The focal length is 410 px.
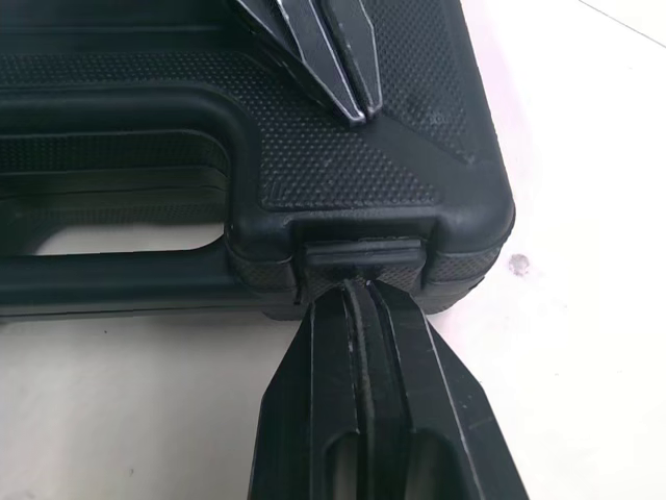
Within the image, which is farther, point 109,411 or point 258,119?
point 109,411

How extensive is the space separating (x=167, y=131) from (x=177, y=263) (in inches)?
1.30

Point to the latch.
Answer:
[362, 255]

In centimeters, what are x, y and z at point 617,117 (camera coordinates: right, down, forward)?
(11.9, -5.6, 17.0)

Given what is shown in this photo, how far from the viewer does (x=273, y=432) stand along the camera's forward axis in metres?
0.058

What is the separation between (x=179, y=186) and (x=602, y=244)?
0.464 feet

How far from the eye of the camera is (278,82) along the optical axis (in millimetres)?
98

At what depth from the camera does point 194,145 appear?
0.106 meters

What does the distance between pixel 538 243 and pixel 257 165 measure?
0.103 meters

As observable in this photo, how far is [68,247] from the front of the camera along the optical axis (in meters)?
0.141

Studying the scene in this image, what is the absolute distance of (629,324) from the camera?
0.128 meters

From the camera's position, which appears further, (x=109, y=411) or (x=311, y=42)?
(x=109, y=411)

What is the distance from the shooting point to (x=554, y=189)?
153 millimetres

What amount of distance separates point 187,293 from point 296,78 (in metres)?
0.058

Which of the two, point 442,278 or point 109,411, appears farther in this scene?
point 109,411

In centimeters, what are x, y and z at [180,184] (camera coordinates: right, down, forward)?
(-4.5, -2.0, 12.0)

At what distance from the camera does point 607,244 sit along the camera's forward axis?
0.141 m

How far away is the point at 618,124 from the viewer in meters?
0.168
